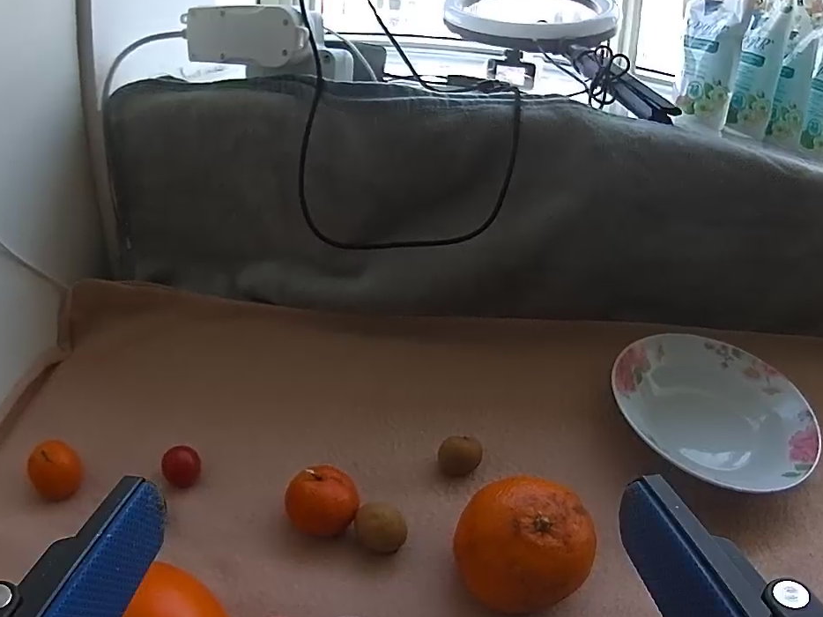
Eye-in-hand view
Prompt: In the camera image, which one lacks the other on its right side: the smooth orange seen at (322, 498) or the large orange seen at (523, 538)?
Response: the large orange

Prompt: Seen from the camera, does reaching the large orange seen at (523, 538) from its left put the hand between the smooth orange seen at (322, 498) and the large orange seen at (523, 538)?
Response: yes

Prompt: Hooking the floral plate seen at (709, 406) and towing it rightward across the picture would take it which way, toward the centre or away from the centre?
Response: away from the centre

